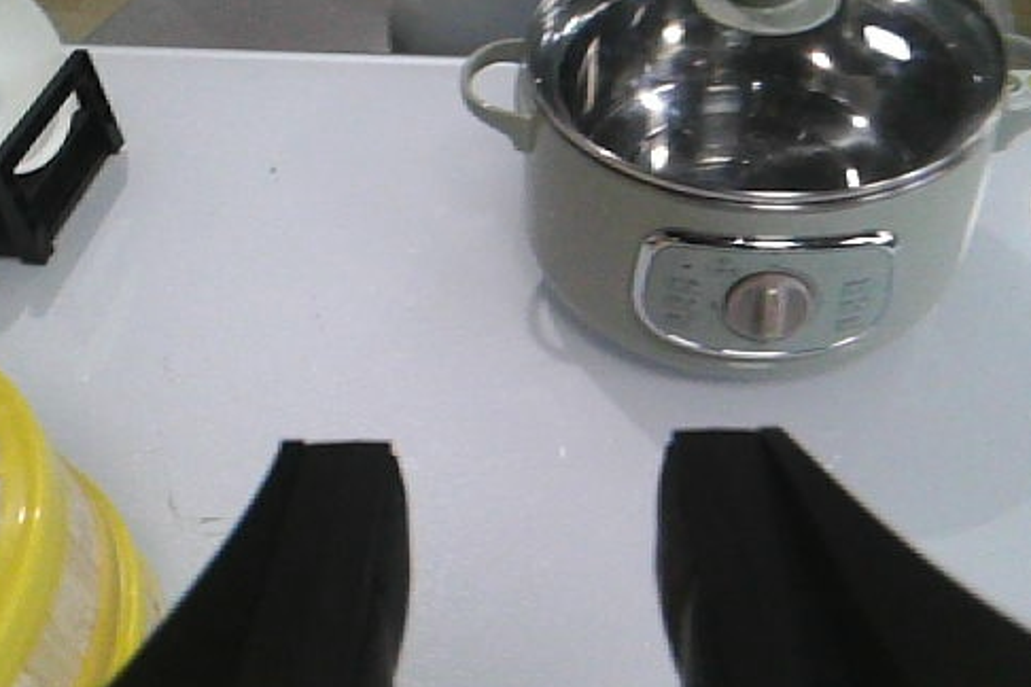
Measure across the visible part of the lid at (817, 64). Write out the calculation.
Actual size ~ 23.3 cm
Opposite edges: (529, 64), (1002, 64)
Apparent size = 1002 - 529 = 473 px
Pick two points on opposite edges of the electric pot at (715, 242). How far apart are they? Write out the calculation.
Actual size ~ 25.3 cm
Opposite edges: (536, 10), (956, 262)
Apparent size = sqrt((956 - 536)**2 + (262 - 10)**2) = 490 px
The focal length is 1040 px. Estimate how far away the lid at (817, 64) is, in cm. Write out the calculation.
Depth = focal length * actual size / apparent size = 1040 * 23.3 / 473 = 51.2 cm
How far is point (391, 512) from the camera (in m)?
0.102
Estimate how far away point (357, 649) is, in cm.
8.0
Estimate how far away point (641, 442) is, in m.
0.538
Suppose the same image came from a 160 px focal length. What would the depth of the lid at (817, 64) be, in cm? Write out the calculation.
Depth = focal length * actual size / apparent size = 160 * 23.3 / 473 = 7.9 cm
